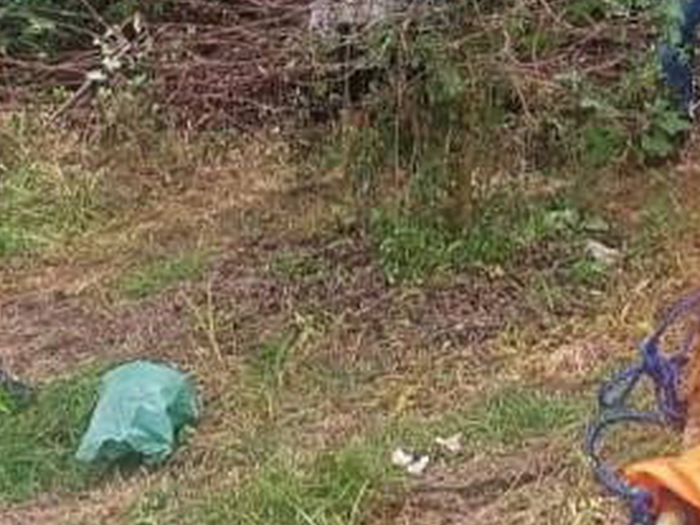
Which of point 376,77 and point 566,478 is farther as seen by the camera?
point 376,77

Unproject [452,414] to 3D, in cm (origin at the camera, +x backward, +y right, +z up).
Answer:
(-420, 23, -34)

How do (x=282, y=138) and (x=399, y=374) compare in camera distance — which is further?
(x=282, y=138)

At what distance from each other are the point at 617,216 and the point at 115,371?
1.55 metres

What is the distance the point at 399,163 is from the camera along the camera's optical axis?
4818 millimetres

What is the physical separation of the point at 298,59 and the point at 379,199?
510 mm

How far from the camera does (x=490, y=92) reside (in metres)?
4.61

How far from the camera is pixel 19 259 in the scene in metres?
5.64

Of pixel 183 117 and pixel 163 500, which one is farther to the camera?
pixel 183 117

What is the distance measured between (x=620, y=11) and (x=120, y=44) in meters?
2.03

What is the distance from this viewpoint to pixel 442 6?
4.46m

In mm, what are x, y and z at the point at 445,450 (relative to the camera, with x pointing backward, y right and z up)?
(-4035, 204, -405)

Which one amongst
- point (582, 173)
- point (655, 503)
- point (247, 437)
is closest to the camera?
point (655, 503)

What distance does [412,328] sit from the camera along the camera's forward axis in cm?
465

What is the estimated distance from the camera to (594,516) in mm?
3638

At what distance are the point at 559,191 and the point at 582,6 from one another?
68 centimetres

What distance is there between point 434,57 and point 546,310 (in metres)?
0.70

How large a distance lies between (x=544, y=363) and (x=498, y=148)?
0.66 m

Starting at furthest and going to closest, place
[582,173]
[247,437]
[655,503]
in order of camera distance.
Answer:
[582,173], [247,437], [655,503]

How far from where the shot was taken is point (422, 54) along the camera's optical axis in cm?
451

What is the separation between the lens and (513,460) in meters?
3.93

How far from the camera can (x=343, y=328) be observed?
15.3 ft

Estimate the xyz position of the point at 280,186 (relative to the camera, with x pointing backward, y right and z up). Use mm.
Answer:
(-5618, -213, 232)
